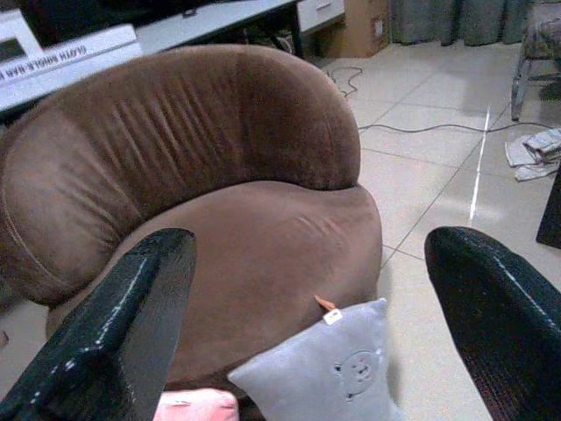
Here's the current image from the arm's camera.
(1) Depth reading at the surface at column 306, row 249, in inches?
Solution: 28.1 inches
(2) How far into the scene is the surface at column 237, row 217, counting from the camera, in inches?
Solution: 33.2 inches
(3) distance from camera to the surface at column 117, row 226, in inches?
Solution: 35.9 inches
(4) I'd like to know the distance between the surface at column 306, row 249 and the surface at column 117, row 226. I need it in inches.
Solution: 19.8 inches
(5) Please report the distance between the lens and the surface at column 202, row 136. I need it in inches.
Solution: 37.4 inches
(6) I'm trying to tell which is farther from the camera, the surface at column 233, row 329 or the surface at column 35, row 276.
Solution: the surface at column 35, row 276
